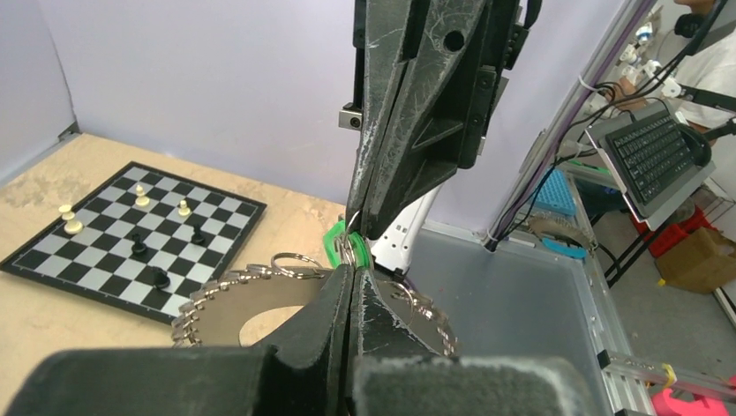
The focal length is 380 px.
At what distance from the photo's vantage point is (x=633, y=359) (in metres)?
0.72

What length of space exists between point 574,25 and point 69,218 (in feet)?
3.00

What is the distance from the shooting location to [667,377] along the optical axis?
70.7cm

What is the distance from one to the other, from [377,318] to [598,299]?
94.1cm

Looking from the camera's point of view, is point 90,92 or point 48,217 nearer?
point 48,217

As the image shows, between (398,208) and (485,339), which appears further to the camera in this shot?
(485,339)

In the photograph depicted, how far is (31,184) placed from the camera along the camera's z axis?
0.75 m

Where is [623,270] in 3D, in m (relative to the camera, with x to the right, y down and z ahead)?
(1.236, 0.300, 1.790)

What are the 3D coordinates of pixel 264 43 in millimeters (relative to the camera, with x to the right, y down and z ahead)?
(-199, -316, 729)

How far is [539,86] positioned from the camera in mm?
678

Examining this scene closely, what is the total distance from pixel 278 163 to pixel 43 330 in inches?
20.42

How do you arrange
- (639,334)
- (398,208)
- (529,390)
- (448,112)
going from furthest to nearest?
(639,334), (448,112), (398,208), (529,390)

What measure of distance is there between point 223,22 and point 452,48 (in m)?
0.70

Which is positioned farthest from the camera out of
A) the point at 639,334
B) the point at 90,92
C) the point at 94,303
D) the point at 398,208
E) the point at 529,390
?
the point at 639,334

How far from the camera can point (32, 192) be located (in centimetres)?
74.0

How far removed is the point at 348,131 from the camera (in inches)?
32.18

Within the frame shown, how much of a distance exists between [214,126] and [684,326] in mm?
2509

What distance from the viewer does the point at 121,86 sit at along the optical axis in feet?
2.77

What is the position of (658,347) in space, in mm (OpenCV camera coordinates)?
(1468, 705, 1858)

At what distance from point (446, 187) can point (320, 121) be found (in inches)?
12.38

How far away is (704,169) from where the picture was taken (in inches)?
31.31

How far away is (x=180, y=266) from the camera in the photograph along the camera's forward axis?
0.67 meters

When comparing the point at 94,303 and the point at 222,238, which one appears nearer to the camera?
the point at 94,303
